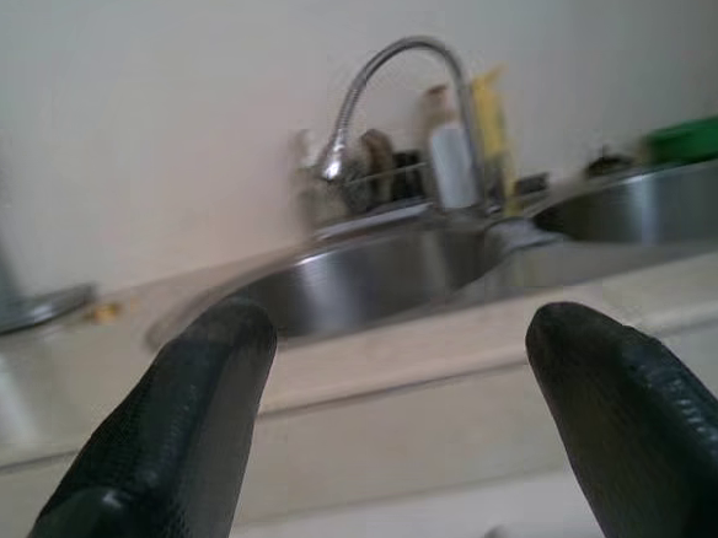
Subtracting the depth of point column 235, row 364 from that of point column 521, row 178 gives 0.708 metres.
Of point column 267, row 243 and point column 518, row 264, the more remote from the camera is point column 267, row 243.
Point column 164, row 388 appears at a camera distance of 0.065 metres.
